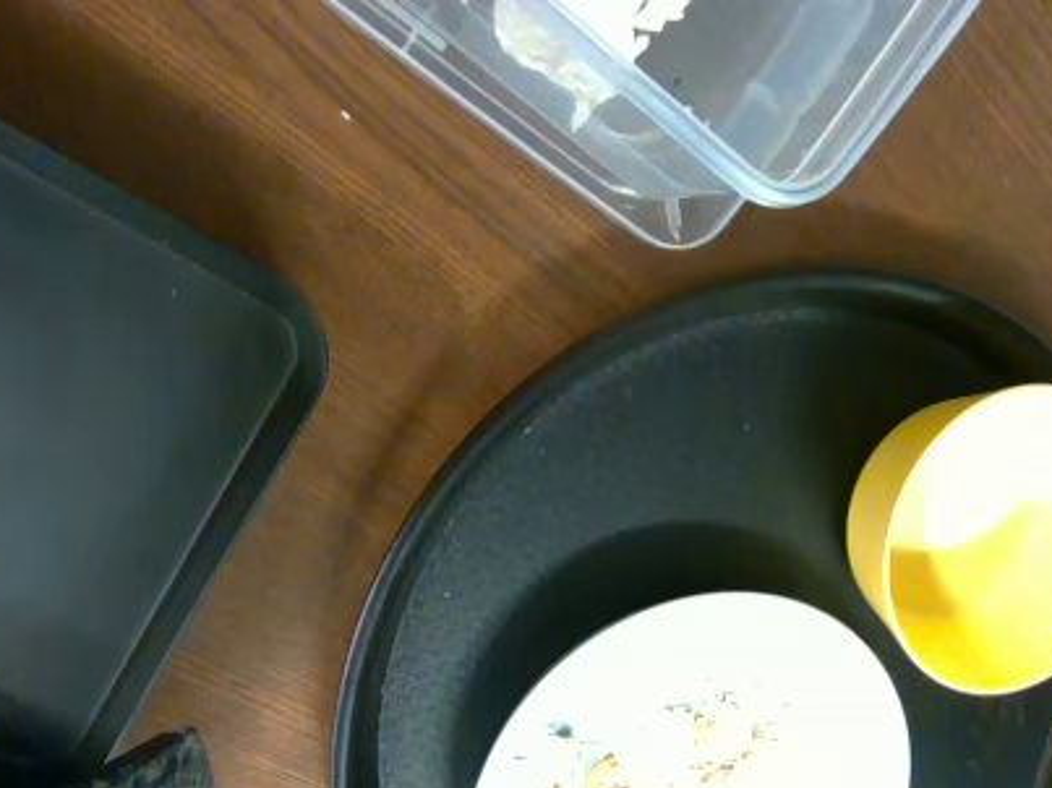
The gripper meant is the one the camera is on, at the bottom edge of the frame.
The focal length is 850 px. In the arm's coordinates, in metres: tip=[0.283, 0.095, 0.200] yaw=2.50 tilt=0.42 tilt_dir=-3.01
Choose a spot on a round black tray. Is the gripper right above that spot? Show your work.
Round black tray: at (646, 486)
Going straight down, the gripper lands at: (446, 474)
Gap right in the picture ≈ 0.074 m
Gap up in the picture ≈ -0.009 m
Picture right, in the arm's axes = (cos(yaw), sin(yaw)) = (cos(2.50), sin(2.50)) = (-0.801, 0.598)
Picture up, in the arm's axes = (-sin(yaw), cos(yaw)) = (-0.598, -0.801)
Move = gap right · picture right + gap up · picture up = 0.074 · (-0.801, 0.598) + (-0.009) · (-0.598, -0.801) = (-0.054, 0.051) m
Goal = tip + move = (0.283, 0.095) + (-0.054, 0.051) = (0.229, 0.146) m
Distance to move = √((-0.054)² + 0.051²) = 0.074 m
Lined up (within 0.02 m)? 0.074 ≥ 0.02, so no
